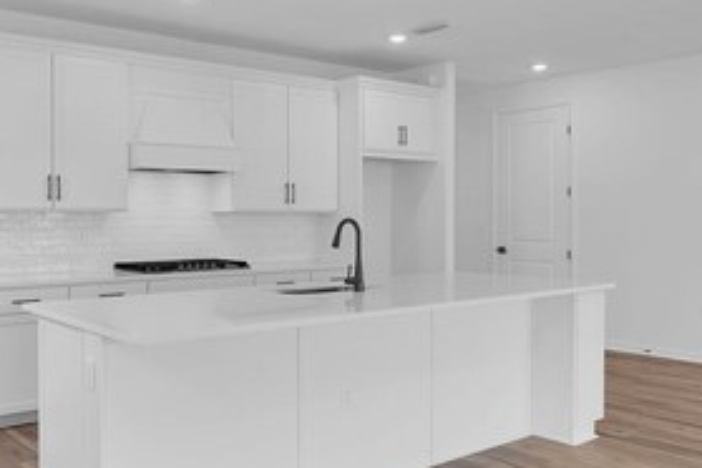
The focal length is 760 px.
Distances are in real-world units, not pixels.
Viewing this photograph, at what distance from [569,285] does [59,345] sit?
2.73 m

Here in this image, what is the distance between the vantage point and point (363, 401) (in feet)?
11.5

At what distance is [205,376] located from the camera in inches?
114

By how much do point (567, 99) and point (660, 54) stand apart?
1.09 meters

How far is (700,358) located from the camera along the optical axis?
22.7 ft

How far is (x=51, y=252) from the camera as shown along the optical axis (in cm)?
501

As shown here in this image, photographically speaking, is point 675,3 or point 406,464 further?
point 675,3

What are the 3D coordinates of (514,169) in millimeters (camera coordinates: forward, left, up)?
(8235, -1666, 681)

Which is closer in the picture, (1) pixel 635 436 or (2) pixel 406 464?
(2) pixel 406 464

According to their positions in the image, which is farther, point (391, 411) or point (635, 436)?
point (635, 436)

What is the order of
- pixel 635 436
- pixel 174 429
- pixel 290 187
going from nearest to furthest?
pixel 174 429 → pixel 635 436 → pixel 290 187

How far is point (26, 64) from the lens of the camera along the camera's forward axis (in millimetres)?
4563

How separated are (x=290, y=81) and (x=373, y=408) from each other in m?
3.32

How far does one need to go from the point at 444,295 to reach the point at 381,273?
12.0 ft

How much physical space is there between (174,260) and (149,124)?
42.9 inches

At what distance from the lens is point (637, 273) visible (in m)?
7.29

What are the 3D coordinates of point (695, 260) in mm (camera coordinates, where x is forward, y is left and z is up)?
(6961, -2914, -222)

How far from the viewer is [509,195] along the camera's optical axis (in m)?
8.29

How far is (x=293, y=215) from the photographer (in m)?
6.60

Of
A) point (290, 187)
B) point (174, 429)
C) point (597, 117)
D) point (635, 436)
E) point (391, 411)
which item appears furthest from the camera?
point (597, 117)

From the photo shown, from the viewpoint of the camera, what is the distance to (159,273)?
200 inches

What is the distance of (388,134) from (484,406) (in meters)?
3.01

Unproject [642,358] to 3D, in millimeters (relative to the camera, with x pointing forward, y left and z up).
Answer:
(7087, -2521, -1096)
